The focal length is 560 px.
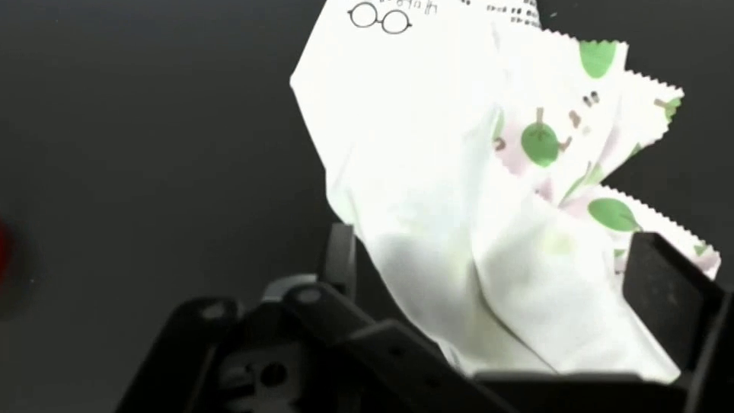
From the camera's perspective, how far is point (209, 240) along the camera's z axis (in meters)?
0.239

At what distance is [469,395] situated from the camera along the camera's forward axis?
3.22 inches

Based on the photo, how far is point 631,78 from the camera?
0.659 feet

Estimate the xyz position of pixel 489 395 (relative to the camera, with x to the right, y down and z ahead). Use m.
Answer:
(0.018, 0.027, 0.081)

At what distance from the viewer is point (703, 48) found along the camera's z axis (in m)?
0.197

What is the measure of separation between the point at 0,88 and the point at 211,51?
90 mm

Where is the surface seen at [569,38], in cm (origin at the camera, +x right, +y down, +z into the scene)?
(7.1, -5.9, 19.3)

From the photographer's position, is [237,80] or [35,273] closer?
[237,80]

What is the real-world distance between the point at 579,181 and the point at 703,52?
6.6cm

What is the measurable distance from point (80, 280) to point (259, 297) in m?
0.080

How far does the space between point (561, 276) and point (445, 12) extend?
102 mm

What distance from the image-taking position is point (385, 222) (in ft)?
0.616

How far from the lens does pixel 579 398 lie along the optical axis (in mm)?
92

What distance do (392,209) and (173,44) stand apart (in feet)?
0.360

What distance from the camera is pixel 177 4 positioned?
21.4 centimetres

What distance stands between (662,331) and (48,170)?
0.770 ft

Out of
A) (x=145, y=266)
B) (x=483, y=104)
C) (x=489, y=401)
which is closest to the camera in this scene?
(x=489, y=401)

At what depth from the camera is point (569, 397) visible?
9.2 cm

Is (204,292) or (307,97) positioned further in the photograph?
(204,292)

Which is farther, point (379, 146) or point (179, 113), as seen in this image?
point (179, 113)

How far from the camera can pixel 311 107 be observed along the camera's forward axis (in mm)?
217

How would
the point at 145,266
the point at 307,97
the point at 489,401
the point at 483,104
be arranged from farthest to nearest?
1. the point at 145,266
2. the point at 307,97
3. the point at 483,104
4. the point at 489,401

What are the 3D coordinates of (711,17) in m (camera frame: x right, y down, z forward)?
(0.124, -0.068, 0.194)
